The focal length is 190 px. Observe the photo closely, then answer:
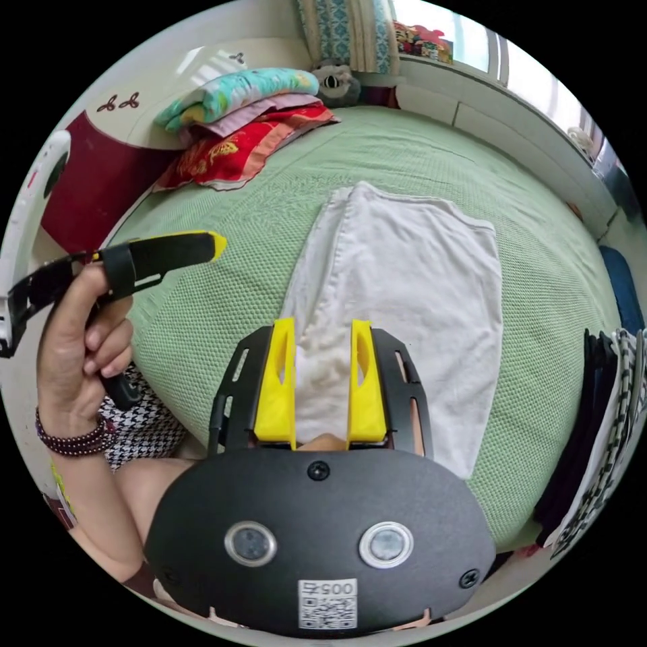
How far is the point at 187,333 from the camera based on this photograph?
0.242 meters

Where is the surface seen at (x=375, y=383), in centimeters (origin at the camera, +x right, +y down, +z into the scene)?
(2.1, 2.3, 7.8)

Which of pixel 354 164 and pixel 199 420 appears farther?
pixel 354 164

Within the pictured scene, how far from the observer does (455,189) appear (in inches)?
11.22

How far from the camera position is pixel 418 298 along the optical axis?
218mm

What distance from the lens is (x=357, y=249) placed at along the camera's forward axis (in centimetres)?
24.3

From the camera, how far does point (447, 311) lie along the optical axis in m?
0.210

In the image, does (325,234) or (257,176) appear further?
(257,176)

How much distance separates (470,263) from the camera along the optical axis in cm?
22.6

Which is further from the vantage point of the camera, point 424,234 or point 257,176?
point 257,176

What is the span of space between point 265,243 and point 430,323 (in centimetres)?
25.6

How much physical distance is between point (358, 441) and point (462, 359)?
20.3 cm

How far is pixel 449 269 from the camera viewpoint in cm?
22.6

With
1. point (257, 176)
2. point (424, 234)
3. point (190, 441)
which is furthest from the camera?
point (190, 441)

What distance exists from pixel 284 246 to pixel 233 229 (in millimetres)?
125

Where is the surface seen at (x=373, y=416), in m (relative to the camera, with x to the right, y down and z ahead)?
(0.018, 0.033, 0.066)

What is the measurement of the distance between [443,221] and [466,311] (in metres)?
0.165

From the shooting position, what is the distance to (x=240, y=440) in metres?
0.057

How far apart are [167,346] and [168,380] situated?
0.055 m

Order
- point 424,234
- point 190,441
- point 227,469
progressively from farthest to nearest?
point 190,441 > point 424,234 > point 227,469

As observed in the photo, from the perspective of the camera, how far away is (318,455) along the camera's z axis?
49mm

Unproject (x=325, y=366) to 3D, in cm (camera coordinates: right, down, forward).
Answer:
(-0.1, 4.1, 20.9)

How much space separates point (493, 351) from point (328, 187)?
38.8 cm
